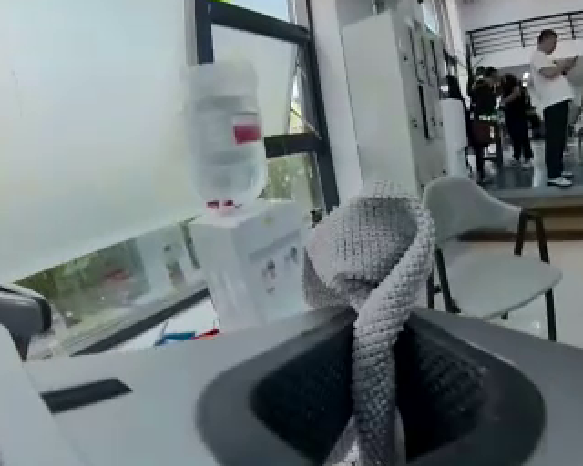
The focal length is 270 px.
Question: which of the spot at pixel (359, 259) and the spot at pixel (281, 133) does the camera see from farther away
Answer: The spot at pixel (281, 133)

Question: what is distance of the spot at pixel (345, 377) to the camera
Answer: 9.6 cm

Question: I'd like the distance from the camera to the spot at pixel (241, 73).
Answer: 81.2 cm

